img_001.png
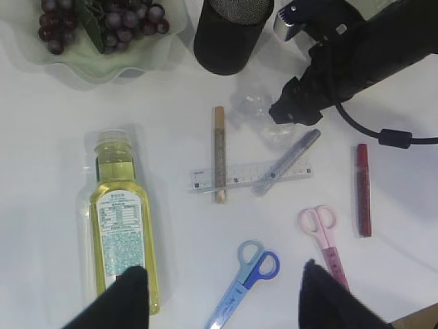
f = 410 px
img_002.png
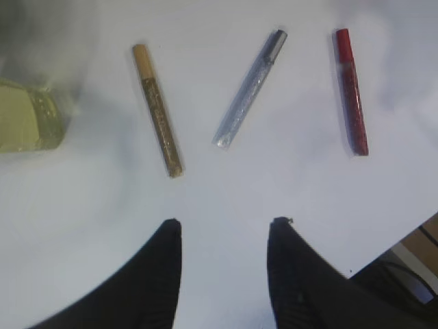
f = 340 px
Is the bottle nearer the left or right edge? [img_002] Left.
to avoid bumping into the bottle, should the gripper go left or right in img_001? Right.
